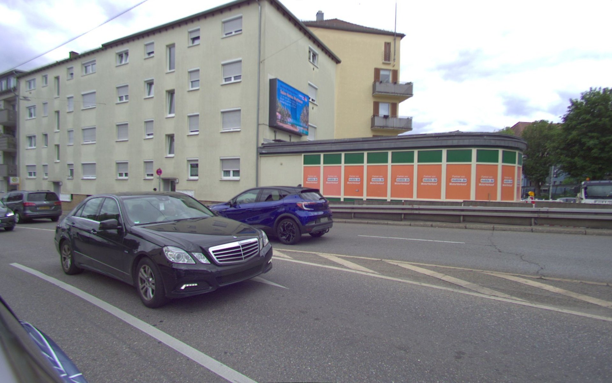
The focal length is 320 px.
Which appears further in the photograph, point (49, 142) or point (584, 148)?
point (584, 148)

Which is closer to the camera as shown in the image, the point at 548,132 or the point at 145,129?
the point at 145,129

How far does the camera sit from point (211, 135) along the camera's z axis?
20289mm

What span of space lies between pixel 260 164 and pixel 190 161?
5.86 m

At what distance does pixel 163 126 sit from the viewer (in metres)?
22.5

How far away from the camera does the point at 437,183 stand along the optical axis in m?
14.1

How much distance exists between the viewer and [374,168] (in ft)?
49.9

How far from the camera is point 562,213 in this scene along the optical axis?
33.2 feet

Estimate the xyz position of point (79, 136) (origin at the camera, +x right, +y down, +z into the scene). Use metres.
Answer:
(-19.23, -4.53, 27.61)

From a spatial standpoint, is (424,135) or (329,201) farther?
(424,135)

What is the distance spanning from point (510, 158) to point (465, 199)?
8.85 feet

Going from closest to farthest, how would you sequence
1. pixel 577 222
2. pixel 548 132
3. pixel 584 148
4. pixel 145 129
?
pixel 577 222, pixel 145 129, pixel 584 148, pixel 548 132

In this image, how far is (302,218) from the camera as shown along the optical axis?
8165mm

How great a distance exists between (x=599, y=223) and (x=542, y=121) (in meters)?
42.6

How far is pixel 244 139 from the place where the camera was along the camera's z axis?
1902 cm

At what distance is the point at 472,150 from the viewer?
13.4 metres

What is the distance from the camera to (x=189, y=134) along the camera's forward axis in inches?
843

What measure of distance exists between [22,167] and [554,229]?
43.3m

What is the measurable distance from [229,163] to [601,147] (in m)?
39.7

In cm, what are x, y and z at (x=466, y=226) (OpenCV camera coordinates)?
(575, 123, 1109)

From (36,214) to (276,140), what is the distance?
12.9 metres

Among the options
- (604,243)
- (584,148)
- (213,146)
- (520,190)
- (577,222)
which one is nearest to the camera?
(604,243)

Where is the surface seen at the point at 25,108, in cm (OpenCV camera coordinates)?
(-2816, -806, 3248)
